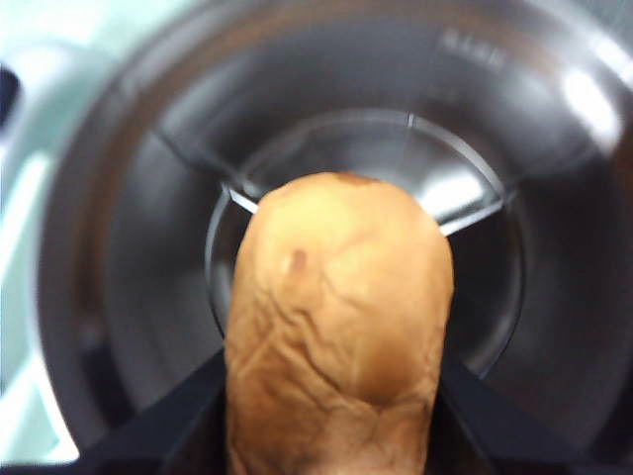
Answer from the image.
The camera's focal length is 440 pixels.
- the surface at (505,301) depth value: 18.5 cm
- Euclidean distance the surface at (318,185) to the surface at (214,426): 5.0 cm
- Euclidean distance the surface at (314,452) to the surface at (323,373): 1.3 cm
